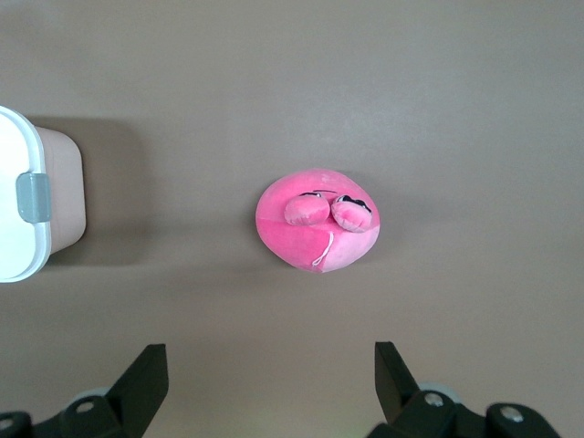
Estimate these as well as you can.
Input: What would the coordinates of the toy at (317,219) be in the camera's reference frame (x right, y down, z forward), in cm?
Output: (2.7, -0.1, 42.5)
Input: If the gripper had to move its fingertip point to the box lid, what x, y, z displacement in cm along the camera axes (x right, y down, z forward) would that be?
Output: (-33.3, -9.7, 28.2)
